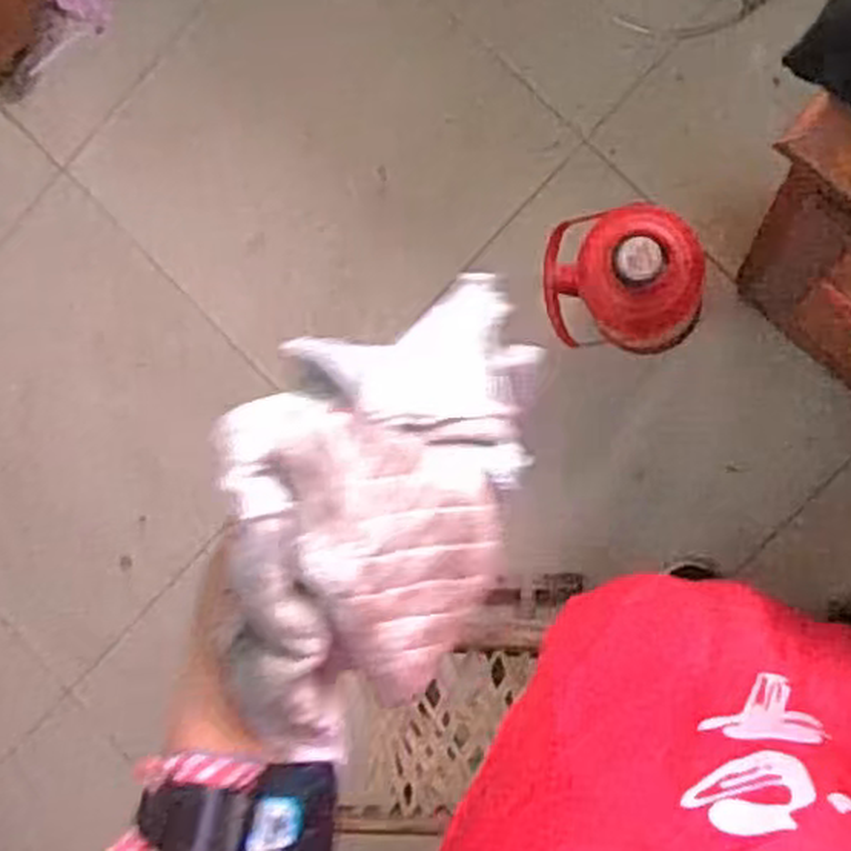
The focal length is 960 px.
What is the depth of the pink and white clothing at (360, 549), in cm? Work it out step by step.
Endpoints: (336, 340), (336, 764)
Physical span ≈ 21.7 cm
Apparent span = 764 - 340 = 424 px
Distance from the camera = focal length * physical span / apparent span = 960 * 21.7 / 424 = 49.1 cm
